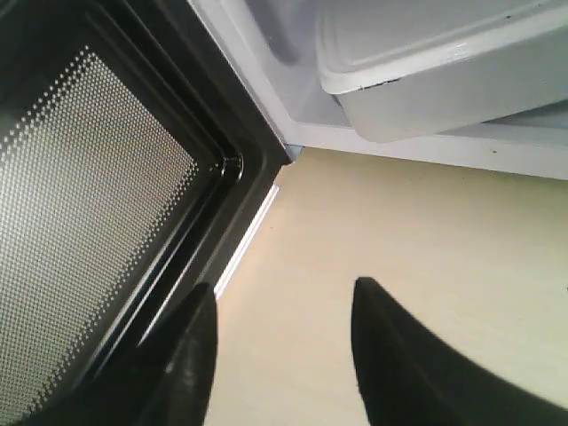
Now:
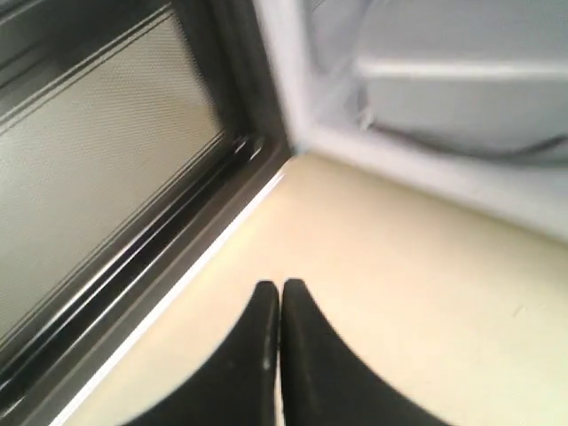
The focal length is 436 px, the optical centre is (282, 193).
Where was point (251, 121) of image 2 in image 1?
[230, 137]
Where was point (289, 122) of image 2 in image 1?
[271, 128]
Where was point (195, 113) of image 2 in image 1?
[163, 147]
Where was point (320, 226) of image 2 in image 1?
[331, 234]
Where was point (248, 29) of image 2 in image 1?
[194, 43]
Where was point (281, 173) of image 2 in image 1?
[277, 185]
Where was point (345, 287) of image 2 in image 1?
hidden
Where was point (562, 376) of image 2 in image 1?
out of view
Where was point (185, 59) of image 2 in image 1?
[133, 93]
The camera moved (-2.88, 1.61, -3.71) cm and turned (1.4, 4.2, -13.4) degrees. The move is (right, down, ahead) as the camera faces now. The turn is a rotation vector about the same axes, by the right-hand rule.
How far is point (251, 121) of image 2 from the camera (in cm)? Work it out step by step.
In image 1: (230, 137)
Lens distortion: small
With the camera's turn undone = (230, 137) rotated by (-1.4, -4.2, 13.4) degrees = (211, 133)
Disparity in x = 211 - 251 = -40 px
Pixels from centre = 211 - 282 = -71 px
Depth = (focal length × move right - pixels from centre × move ahead) / disparity = (436 × (-2.88) - (-71) × (-3.71)) / (-40) = (-1255.68 - 263.41) / (-40) = -1519.09 / (-40) = 38.0 cm
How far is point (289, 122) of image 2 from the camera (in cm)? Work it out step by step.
In image 1: (271, 128)
Lens distortion: small
With the camera's turn undone = (271, 128) rotated by (-1.4, -4.2, 13.4) degrees = (253, 134)
Disparity in x = 253 - 289 = -36 px
Pixels from centre = 253 - 282 = -29 px
Depth = (focal length × move right - pixels from centre × move ahead) / disparity = (436 × (-2.88) - (-29) × (-3.71)) / (-36) = (-1255.68 - 107.59) / (-36) = -1363.27 / (-36) = 37.9 cm
